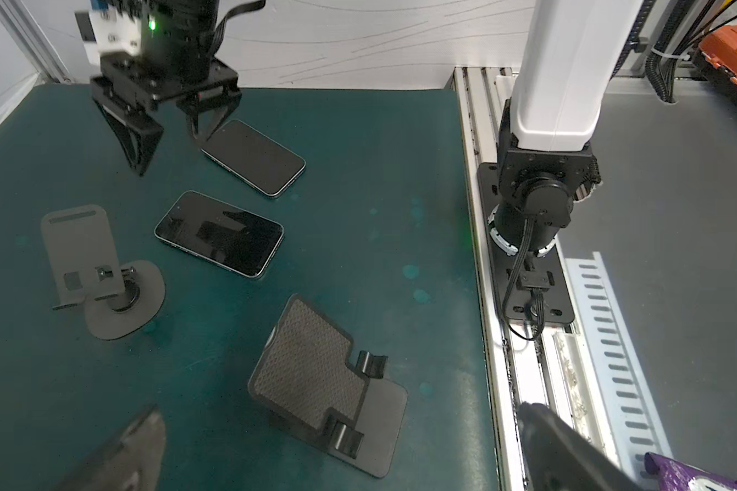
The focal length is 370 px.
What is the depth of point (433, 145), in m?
0.505
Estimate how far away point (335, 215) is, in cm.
44.8
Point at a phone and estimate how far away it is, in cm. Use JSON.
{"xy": [214, 230], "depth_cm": 43.9}
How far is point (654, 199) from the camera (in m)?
0.435
